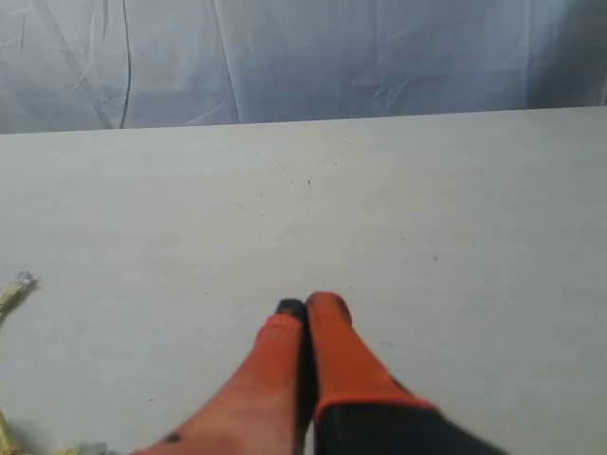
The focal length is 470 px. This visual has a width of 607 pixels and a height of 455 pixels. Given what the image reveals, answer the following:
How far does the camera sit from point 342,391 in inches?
2.96

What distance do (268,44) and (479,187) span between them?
1.411 feet

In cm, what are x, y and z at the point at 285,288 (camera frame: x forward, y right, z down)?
(38.9, -1.4, 6.7)

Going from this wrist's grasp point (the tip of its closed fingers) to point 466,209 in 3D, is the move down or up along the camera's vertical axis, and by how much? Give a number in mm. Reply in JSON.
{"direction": "up", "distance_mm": 32}

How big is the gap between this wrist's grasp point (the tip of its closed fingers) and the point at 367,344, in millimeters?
226

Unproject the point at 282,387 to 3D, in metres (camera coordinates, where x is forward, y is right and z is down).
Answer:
(0.077, -0.003, 0.029)

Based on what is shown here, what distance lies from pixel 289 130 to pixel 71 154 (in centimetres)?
30.7

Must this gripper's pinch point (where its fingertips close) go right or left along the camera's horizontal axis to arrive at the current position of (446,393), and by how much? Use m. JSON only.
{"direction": "right", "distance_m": 0.088}

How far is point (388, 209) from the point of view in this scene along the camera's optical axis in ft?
1.540

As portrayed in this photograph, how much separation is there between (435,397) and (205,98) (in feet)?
2.180

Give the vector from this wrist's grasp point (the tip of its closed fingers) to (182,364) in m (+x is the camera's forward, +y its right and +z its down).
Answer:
(0.214, -0.087, 0.077)

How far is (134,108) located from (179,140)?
0.839 ft

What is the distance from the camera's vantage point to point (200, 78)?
80.5 cm

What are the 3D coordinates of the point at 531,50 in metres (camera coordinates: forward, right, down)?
(0.699, 0.339, -0.234)

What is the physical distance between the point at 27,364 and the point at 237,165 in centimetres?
31.5

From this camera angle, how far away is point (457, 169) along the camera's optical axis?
0.522m

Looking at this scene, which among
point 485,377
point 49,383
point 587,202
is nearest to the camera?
point 485,377

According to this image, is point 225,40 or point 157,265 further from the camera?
point 225,40

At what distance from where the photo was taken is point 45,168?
629 mm

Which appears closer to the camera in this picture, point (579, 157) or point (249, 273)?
point (249, 273)

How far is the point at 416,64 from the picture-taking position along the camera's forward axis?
732mm

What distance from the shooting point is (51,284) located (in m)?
0.422

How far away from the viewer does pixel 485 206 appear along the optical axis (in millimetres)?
459

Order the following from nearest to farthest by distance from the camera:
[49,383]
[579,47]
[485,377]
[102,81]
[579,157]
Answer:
1. [485,377]
2. [49,383]
3. [579,157]
4. [579,47]
5. [102,81]

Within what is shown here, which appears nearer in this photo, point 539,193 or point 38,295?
point 38,295

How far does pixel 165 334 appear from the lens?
1.180 feet

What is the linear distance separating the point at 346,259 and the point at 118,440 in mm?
218
